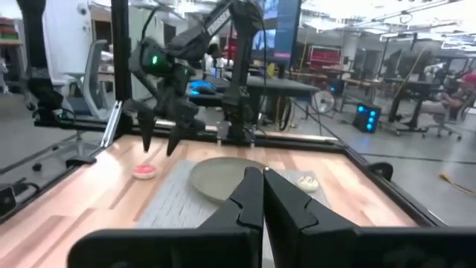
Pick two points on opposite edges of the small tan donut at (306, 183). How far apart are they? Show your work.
Physical size ≈ 4.6 cm
Edges: (298, 179), (317, 188)
Apparent size = √((317 − 298)² + (188 − 179)²) = 21 px
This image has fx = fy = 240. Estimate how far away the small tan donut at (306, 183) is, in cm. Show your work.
Distance from the camera = focal length × physical size ÷ apparent size = 240 × 4.6 ÷ 21 = 52.6 cm
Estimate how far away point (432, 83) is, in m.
4.220
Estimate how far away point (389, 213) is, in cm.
50.0
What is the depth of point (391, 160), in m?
3.310
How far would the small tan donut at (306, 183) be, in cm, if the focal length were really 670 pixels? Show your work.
Distance from the camera = focal length × physical size ÷ apparent size = 670 × 4.6 ÷ 21 = 146.8 cm
